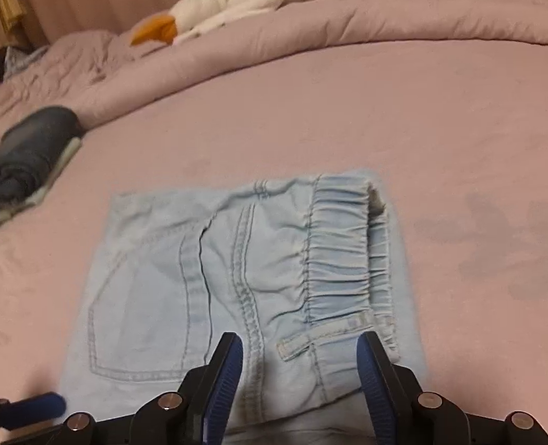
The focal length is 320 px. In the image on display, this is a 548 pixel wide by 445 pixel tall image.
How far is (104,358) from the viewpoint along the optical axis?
0.178m

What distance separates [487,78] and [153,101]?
0.555 meters

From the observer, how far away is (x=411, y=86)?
32.5 centimetres

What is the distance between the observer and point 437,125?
0.261 m

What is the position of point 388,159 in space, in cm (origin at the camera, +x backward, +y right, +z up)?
(-24.7, 9.1, 5.2)

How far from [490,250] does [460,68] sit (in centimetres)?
30.0

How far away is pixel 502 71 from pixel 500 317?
0.354 m

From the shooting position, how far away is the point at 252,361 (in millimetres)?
143

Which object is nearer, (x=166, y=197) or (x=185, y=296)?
(x=185, y=296)

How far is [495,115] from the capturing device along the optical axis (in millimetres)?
250

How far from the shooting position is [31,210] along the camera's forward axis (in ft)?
1.493

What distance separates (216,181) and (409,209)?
0.576 ft

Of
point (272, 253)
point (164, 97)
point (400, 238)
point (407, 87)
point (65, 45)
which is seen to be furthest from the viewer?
point (65, 45)

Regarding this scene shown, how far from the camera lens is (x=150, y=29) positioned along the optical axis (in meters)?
0.646

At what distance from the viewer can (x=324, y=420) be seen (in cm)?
11.8

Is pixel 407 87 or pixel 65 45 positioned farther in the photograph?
pixel 65 45

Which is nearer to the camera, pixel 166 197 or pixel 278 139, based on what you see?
pixel 166 197

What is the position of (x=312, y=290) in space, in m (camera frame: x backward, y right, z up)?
(-0.147, 0.018, -0.032)

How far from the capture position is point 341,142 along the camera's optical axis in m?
0.281

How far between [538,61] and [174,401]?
0.570m

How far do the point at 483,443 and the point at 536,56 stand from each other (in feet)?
1.829

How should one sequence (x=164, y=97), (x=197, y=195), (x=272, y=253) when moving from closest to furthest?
(x=272, y=253), (x=197, y=195), (x=164, y=97)

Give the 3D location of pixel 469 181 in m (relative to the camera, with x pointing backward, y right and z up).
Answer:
(-0.205, 0.143, 0.034)
